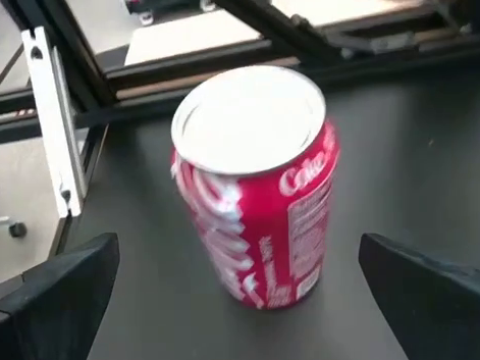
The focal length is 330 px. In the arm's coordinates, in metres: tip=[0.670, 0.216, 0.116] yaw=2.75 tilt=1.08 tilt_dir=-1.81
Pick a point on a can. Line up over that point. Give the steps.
Can: at (255, 184)
Going straight down, the gripper lands at: (277, 335)
Error right in the picture ~ 0.009 m, after correcting for the viewing angle (in raw pixels, the point is left of the landing spot)
Error up in the picture ~ 0.013 m
Picture right, in the arm's axes = (cos(yaw), sin(yaw)) = (cos(2.75), sin(2.75)) = (-0.924, 0.382)
Picture up, in the arm's axes = (-sin(yaw), cos(yaw)) = (-0.382, -0.924)
Move = error right * picture right + error up * picture up = 0.009 * (-0.924, 0.382) + 0.013 * (-0.382, -0.924) = (-0.013, -0.009) m
New position = tip + move = (0.670, 0.216) + (-0.013, -0.009) = (0.657, 0.207) m
Distance to move = sqrt((-0.013)**2 + (-0.009)**2) = 0.016 m
Lined up to begin with (within 0.02 m)? 0.016 < 0.02, so yes
